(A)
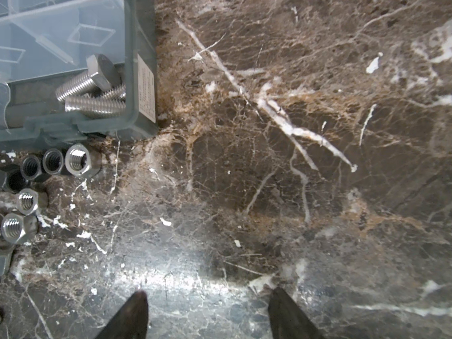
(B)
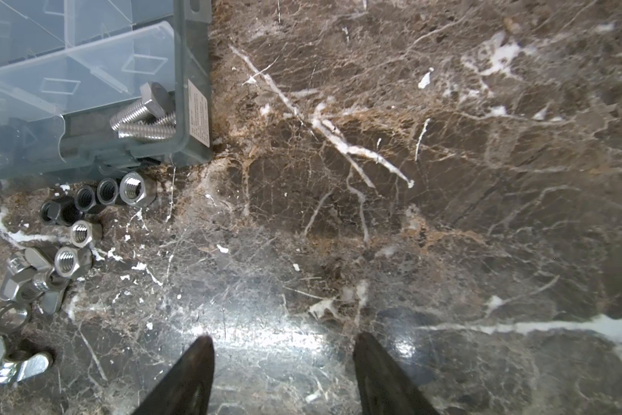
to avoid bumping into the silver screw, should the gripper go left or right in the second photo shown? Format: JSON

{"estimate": "right"}

